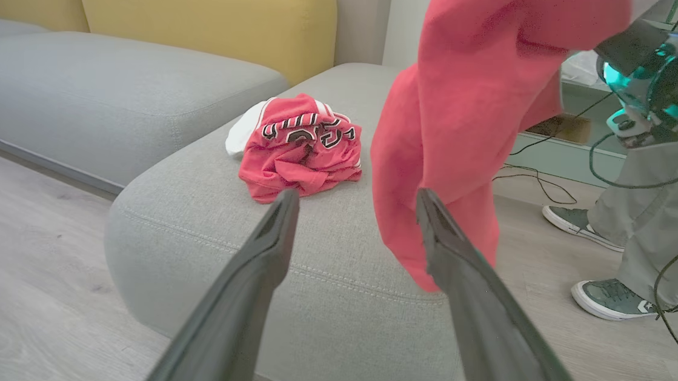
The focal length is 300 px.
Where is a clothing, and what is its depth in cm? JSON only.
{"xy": [303, 146], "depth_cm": 41.5}
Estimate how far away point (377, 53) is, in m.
1.363
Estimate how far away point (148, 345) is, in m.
0.559
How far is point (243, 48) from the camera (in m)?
1.163
